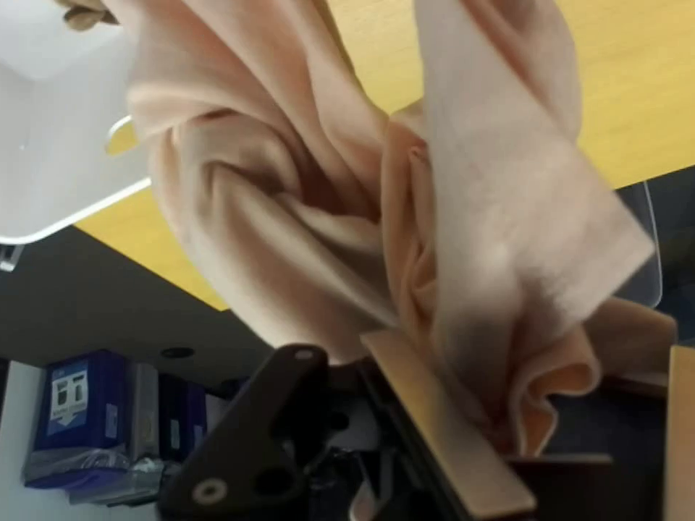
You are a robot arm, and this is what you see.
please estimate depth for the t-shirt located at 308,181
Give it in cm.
15.5 cm

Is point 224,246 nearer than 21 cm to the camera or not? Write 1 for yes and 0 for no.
1

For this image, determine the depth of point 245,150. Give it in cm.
15.1 cm

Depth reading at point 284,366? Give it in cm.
11.6 cm

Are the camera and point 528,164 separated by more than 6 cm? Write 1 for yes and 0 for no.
1

